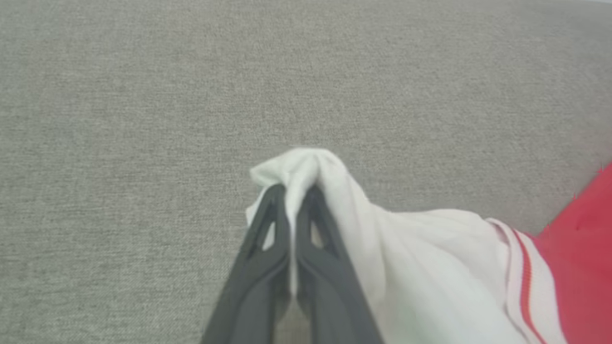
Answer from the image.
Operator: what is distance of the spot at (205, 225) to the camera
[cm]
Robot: 18 centimetres
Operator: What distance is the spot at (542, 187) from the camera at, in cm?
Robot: 23 centimetres
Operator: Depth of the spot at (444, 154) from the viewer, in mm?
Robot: 233 millimetres
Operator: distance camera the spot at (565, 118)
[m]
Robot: 0.27 metres
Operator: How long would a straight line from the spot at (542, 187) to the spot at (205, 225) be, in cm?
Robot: 19 centimetres
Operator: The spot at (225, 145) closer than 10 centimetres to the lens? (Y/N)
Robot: N
